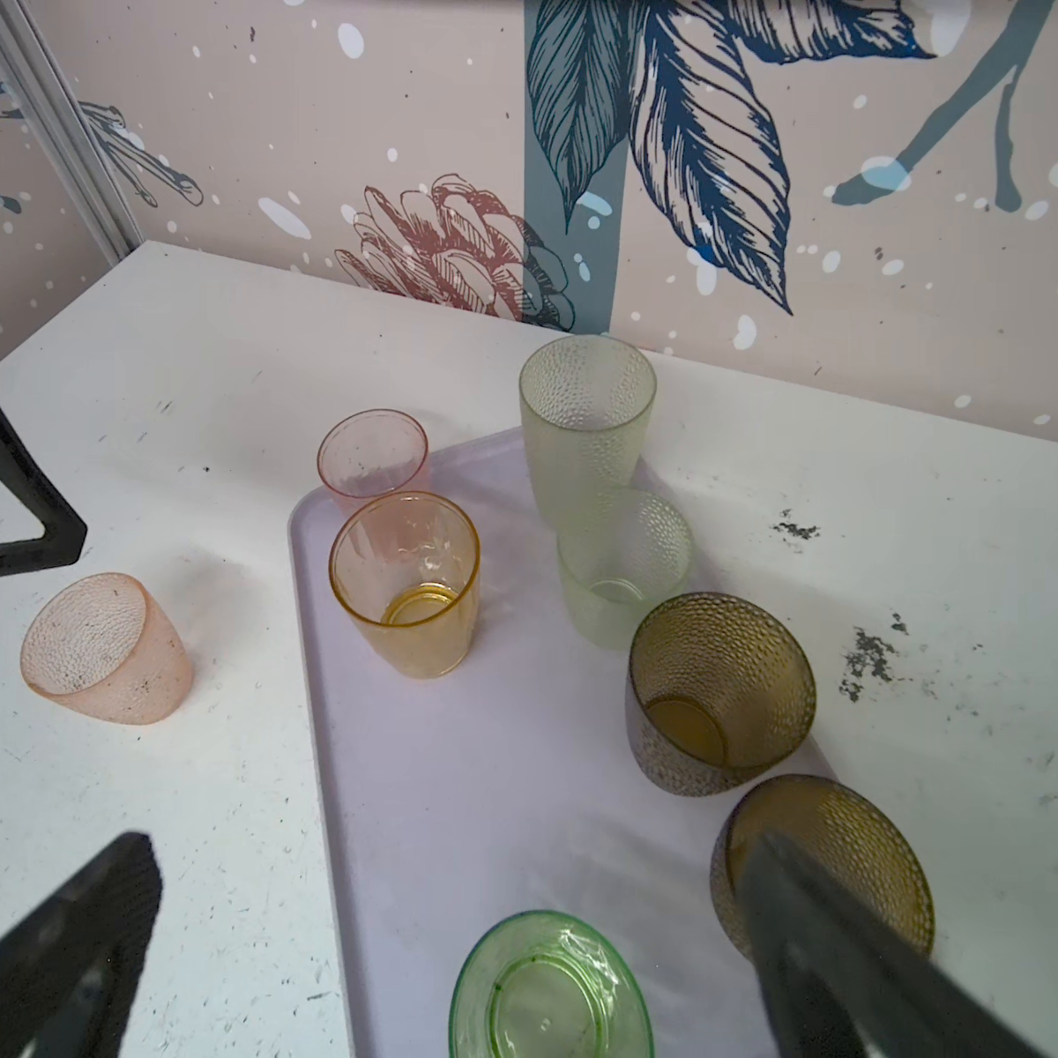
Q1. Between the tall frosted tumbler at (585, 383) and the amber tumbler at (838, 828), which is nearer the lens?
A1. The amber tumbler.

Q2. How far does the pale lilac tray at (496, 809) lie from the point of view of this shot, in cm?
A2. 33.3 cm.

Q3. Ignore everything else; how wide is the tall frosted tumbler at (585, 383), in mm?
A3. 69 mm.

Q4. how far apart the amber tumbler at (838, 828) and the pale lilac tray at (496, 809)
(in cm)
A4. 16.3 cm.

